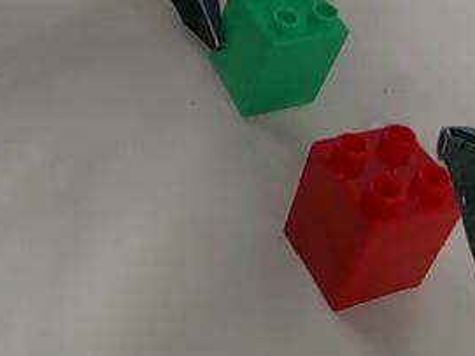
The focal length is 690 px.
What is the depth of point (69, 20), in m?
0.29
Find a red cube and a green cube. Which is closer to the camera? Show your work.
Red cube: pixel (374, 211), depth ≈ 17.0 cm
Green cube: pixel (284, 35), depth ≈ 23.1 cm
Depths: 17.0 < 23.1
Closer: red cube
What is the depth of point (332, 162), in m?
0.18
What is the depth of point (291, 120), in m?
0.25
